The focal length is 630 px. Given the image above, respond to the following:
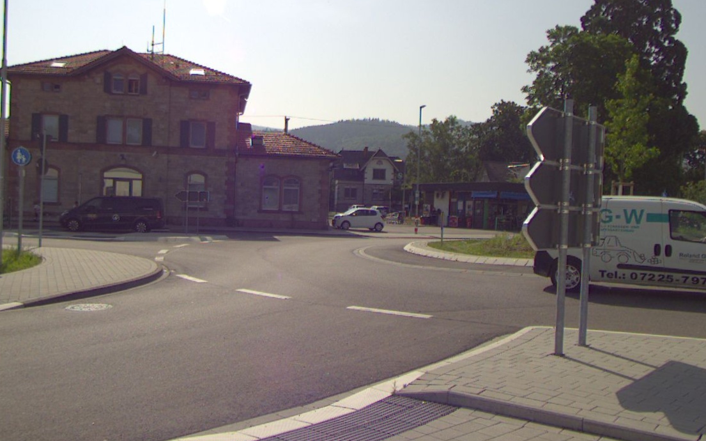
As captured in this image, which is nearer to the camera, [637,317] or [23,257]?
[637,317]

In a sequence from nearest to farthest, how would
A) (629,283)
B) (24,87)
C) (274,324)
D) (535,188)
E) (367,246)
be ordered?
(535,188) < (274,324) < (629,283) < (367,246) < (24,87)

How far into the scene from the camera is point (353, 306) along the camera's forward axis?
9.93 m

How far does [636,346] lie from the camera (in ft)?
22.0

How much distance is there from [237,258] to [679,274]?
33.6 ft

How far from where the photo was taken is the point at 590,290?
40.4 feet

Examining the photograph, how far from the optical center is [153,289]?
10.9 m

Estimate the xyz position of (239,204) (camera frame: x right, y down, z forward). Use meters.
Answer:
(-7.30, -0.96, 39.42)

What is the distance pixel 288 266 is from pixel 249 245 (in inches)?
249

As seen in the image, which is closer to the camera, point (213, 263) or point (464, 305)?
point (464, 305)

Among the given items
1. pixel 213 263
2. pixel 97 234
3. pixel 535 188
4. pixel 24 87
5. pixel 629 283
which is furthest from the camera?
pixel 24 87

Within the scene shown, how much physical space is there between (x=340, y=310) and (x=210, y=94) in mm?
31830

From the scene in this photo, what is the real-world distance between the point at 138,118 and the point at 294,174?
1032 cm

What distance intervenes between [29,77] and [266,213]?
16.6m

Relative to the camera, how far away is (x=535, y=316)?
31.0 feet

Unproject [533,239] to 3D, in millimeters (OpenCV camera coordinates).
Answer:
(1773, 184, 6580)

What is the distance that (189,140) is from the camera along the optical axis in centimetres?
3848

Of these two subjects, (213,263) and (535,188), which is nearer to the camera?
(535,188)

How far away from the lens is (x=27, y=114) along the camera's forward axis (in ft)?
118

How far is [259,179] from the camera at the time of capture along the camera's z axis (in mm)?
39698

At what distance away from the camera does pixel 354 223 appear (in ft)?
143

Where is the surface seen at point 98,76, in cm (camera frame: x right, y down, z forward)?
(-1560, -849, 3684)

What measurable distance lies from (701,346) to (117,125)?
1411 inches
